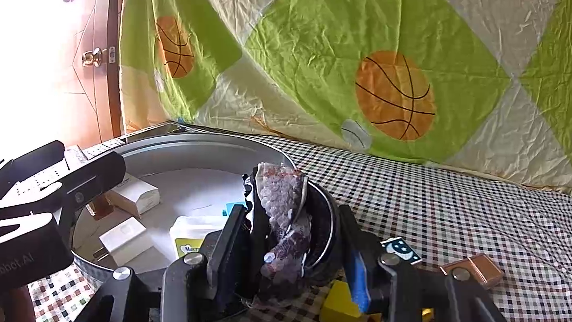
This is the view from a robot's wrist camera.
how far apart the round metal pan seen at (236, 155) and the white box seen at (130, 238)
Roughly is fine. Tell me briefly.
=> Roughly 20 centimeters in a straight line.
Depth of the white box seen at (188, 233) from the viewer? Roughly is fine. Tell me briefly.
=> Roughly 17 centimeters from the viewpoint.
